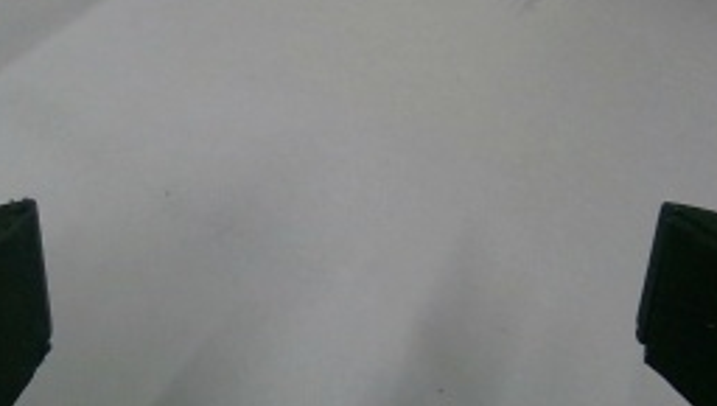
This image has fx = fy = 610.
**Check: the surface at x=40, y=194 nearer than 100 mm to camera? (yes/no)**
No

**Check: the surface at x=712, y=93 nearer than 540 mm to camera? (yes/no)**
Yes

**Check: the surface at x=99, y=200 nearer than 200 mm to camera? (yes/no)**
Yes

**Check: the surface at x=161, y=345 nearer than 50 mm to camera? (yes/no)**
No

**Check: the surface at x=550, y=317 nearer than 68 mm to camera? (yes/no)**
No

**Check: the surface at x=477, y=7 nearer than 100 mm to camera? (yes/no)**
No

